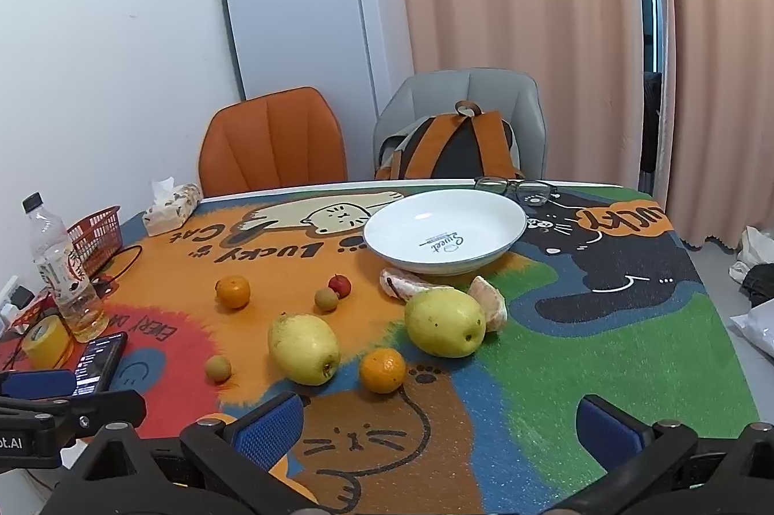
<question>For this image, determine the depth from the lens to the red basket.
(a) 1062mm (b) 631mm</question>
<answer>(b) 631mm</answer>
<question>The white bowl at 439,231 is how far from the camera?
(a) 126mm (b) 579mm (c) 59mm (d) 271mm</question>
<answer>(b) 579mm</answer>
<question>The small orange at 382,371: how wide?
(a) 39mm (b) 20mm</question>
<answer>(a) 39mm</answer>
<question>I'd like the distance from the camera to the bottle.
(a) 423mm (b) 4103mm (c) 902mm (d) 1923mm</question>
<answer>(a) 423mm</answer>
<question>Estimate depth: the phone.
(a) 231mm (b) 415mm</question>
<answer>(b) 415mm</answer>
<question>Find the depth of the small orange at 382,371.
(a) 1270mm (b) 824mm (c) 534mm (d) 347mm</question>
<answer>(d) 347mm</answer>
